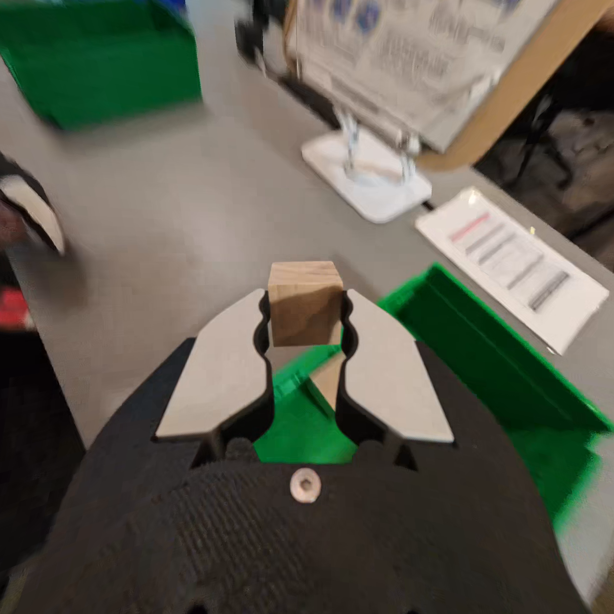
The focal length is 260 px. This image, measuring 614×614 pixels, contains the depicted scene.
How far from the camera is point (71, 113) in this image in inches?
17.35

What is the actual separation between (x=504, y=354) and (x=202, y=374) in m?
0.303

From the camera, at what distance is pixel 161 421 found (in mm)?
66

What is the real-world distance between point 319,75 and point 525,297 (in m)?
0.445

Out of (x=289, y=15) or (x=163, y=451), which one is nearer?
(x=163, y=451)

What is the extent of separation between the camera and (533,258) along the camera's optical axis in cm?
43.8

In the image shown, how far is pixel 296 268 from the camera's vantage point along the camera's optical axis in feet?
0.500

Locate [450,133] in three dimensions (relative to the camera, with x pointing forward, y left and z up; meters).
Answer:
(0.287, -0.160, 0.193)

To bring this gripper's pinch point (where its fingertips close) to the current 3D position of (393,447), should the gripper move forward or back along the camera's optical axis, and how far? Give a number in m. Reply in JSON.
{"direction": "back", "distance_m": 0.081}

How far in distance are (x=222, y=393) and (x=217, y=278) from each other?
1.015 ft

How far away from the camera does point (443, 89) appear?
27.7 cm

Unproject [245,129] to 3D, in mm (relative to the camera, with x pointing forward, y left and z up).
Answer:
(513, 122, 355)

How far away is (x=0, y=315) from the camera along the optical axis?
0.376 m

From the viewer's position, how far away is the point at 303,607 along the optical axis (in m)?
0.037

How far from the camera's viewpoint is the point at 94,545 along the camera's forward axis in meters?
0.045

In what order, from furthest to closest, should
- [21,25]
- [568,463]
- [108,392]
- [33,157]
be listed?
[21,25]
[33,157]
[108,392]
[568,463]

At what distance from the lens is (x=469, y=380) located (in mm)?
319

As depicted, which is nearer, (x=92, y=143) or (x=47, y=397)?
(x=47, y=397)

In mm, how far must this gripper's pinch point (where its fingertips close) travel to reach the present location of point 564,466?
271

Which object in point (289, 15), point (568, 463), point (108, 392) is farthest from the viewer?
point (289, 15)

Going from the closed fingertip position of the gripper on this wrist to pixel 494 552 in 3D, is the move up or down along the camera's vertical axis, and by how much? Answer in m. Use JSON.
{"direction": "down", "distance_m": 0.048}

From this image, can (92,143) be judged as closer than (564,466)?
No

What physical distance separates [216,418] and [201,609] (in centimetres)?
3.3

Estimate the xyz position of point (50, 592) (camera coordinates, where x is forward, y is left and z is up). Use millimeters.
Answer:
(41, 40, -45)

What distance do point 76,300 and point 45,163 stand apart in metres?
0.274

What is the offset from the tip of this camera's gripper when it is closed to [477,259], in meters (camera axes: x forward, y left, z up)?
(0.279, -0.281, 0.071)

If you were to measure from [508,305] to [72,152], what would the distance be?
0.747 metres
